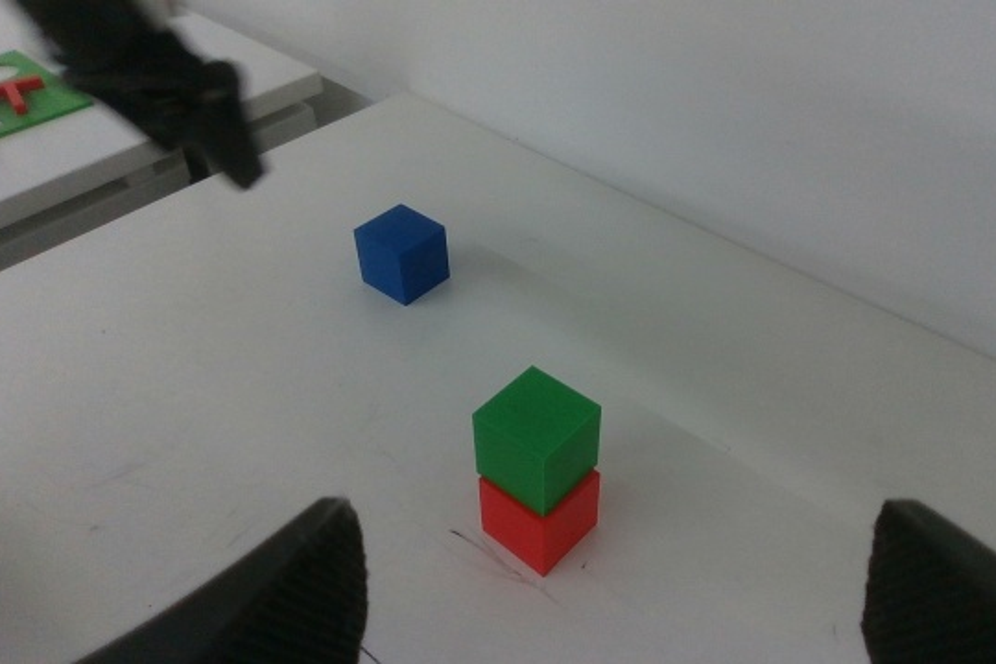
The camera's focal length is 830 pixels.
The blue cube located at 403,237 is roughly 76 mm across.
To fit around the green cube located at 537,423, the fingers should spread 69 mm.
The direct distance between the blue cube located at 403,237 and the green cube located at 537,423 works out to 262 mm.
